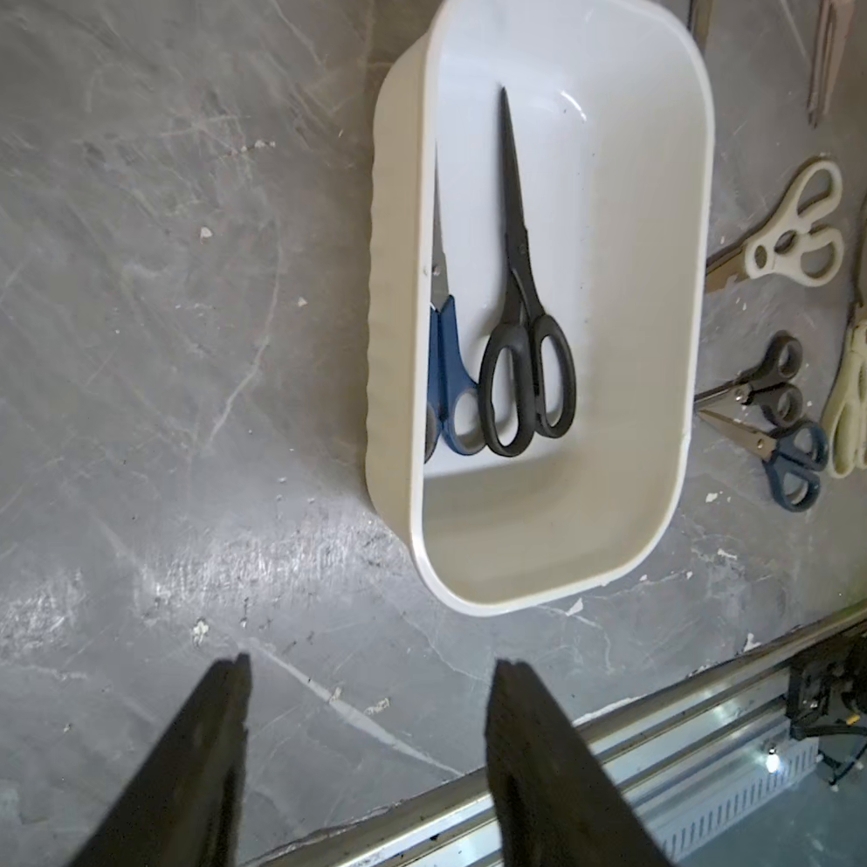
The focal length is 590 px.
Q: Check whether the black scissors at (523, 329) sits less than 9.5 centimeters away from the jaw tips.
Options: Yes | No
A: No
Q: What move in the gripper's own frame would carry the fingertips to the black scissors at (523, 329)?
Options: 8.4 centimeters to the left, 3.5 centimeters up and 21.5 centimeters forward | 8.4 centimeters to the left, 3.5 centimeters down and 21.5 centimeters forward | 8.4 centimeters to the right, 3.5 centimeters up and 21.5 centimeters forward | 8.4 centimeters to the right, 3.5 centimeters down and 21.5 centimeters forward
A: 8.4 centimeters to the right, 3.5 centimeters down and 21.5 centimeters forward
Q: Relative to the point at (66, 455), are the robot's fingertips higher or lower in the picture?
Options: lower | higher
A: lower
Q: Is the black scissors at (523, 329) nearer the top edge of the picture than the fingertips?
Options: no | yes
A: yes
